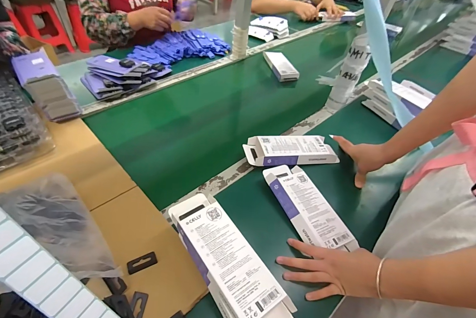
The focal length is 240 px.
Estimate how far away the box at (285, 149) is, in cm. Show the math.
Opposite edges: (244, 153), (333, 150)
Physical size: about 21.9 cm
Size in pixels = sqrt((333 - 244)^2 + (153 - 150)^2) = 89 px
Depth = focal length * physical size / size in pixels = 240 * 21.9 / 89 = 59.1 cm
